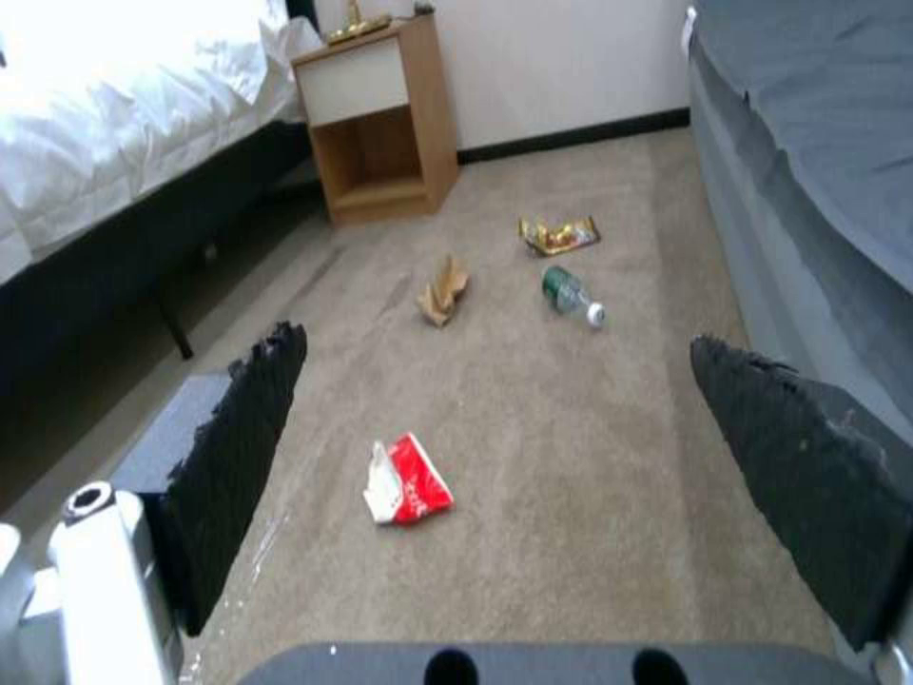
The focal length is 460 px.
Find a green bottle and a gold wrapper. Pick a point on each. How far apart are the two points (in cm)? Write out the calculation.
Green bottle: pixel (570, 291), depth ≈ 92.7 cm
Gold wrapper: pixel (558, 233), depth ≈ 118.4 cm
Difference across the image ≈ 13.8 cm
Depth difference = 118.4 - 92.7 = 25.7 cm
Distance = sqrt(difference across the image^2 + depth difference^2) = sqrt(13.8^2 + 25.7^2) = 29.2 cm
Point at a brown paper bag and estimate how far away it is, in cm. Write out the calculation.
Position in the image: (443, 288)
Edge pixels: (426, 320), (462, 267)
Size in pixels = sqrt((462 - 426)^2 + (320 - 267)^2) = 64 px
Physical size ≈ 15.2 cm
Depth = focal length * physical size / size in pixels = 460 * 15.2 / 64 = 109.2 cm
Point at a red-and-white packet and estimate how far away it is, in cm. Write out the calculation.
Position in the image: (407, 481)
Edge pixels: (363, 495), (435, 467)
Size in pixels = sqrt((435 - 363)^2 + (495 - 467)^2) = 77 px
Physical size ≈ 11.9 cm
Depth = focal length * physical size / size in pixels = 460 * 11.9 / 77 = 71.1 cm
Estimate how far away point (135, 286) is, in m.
1.068
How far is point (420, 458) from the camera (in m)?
0.743
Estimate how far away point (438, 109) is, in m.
1.626
